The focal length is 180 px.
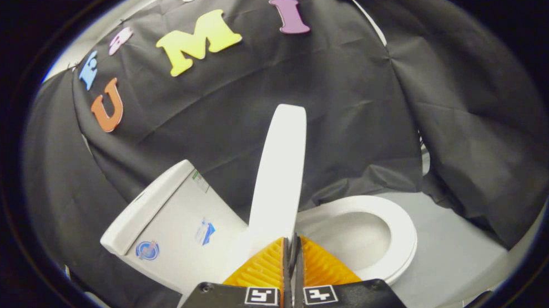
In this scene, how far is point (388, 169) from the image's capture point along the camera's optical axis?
926 millimetres

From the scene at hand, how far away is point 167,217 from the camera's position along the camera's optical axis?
1.003 ft

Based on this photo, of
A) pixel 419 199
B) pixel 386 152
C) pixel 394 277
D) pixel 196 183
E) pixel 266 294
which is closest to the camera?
pixel 266 294

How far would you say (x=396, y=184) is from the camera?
89.1 centimetres

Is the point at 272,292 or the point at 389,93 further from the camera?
the point at 389,93

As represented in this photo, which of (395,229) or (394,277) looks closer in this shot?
(394,277)

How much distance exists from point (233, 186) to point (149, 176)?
0.57 metres

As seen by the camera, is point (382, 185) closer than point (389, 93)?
No

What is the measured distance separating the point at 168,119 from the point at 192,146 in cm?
22.4

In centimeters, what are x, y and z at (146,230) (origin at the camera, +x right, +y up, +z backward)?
(-24.4, -15.4, -23.6)

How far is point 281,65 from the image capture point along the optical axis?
2.548 feet

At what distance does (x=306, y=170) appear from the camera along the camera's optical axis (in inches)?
40.45

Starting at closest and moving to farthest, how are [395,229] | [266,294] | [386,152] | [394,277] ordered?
[266,294], [394,277], [395,229], [386,152]

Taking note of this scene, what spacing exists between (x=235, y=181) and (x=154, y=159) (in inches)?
20.88

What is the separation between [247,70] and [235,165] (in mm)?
591

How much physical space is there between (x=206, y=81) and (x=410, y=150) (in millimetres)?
1193

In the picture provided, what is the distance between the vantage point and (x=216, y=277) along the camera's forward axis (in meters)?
0.30

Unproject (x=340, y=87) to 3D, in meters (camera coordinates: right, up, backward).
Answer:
(0.328, 0.405, -0.822)

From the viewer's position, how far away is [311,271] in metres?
0.08

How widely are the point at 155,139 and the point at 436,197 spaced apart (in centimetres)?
159.8

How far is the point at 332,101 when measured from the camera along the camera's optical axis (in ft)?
2.84

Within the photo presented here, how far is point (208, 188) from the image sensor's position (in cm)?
51.6

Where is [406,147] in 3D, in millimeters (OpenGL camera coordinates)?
(760, 64, -830)
